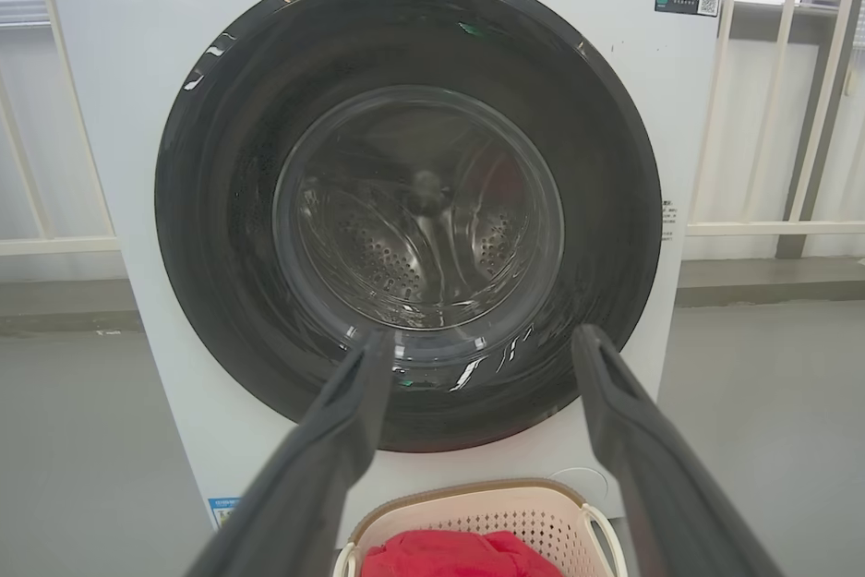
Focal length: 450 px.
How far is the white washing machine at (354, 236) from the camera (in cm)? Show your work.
True size ≈ 57.7 cm
Edge pixels: (119, 236), (681, 236)
Apparent size = 681 − 119 = 562 px
Distance = focal length × true size ÷ apparent size = 450 × 57.7 ÷ 562 = 46.2 cm
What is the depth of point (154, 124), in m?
0.398
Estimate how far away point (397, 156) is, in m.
0.470
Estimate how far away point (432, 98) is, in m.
0.434
